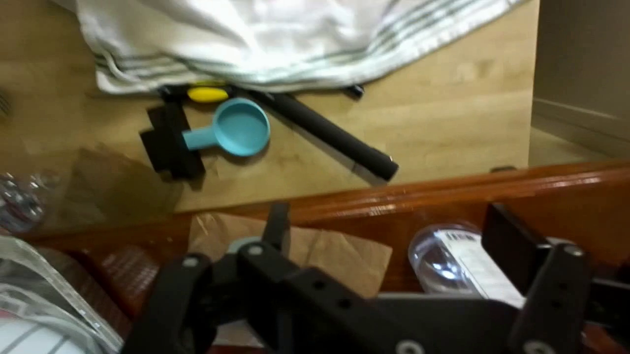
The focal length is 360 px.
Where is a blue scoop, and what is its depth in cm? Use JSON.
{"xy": [237, 132], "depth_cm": 48.6}
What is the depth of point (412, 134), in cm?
50.9
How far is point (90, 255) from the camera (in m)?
0.381
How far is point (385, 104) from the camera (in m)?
0.494
